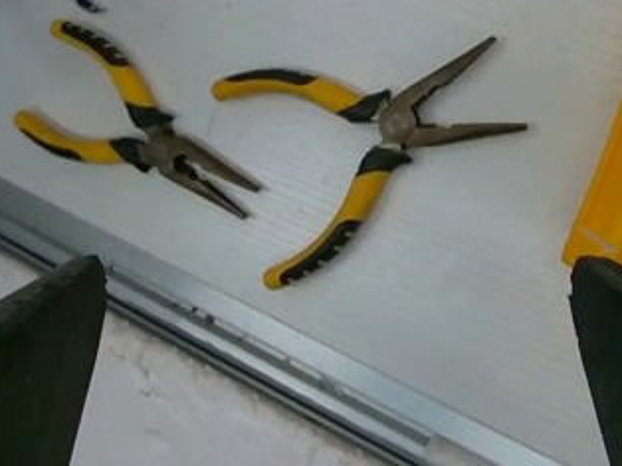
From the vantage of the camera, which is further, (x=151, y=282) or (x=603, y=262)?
(x=151, y=282)

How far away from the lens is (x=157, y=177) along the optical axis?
43.1 cm

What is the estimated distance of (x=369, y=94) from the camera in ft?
1.23

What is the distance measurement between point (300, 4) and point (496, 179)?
0.13 meters

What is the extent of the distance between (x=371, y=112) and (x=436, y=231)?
6.4 centimetres

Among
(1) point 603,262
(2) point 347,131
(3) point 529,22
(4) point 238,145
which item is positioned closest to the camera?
(1) point 603,262

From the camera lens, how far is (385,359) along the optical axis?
14.99 inches

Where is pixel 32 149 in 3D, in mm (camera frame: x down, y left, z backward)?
(-50, 166, -469)

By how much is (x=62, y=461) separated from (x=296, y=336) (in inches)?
10.67

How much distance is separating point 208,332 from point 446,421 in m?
0.13

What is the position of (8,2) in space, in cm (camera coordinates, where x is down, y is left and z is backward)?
(-14.1, 18.6, -47.3)

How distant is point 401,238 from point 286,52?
112 millimetres

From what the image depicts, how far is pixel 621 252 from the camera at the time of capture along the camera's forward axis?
29.1 cm

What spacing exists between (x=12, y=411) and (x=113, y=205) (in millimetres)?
342

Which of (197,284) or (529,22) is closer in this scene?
(529,22)

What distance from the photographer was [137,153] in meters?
0.42

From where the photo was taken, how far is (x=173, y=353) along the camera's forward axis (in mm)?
429

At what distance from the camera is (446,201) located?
363 mm

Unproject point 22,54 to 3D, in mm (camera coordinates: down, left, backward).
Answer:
(-108, 174, -470)

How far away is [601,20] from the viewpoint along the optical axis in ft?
1.07

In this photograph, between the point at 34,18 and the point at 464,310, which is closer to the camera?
the point at 464,310

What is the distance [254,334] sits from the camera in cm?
41.2

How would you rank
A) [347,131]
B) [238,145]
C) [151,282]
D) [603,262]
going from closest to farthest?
1. [603,262]
2. [347,131]
3. [238,145]
4. [151,282]
